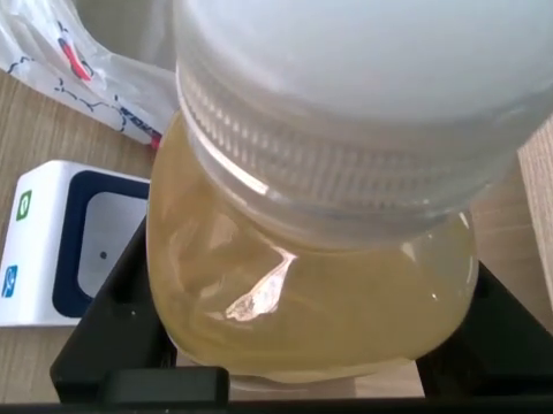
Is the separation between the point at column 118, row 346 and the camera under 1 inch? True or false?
False

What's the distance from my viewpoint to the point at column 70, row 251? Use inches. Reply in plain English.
The distance from the camera to the point at column 70, row 251 is 8 inches.

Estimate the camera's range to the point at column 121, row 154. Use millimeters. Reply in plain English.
The distance between the lens and the point at column 121, row 154 is 298 millimeters.

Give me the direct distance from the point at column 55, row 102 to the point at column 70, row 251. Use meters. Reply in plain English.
The point at column 55, row 102 and the point at column 70, row 251 are 0.13 meters apart.

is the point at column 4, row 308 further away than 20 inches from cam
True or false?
False

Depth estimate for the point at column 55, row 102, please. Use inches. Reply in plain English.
The point at column 55, row 102 has a depth from the camera of 10 inches.

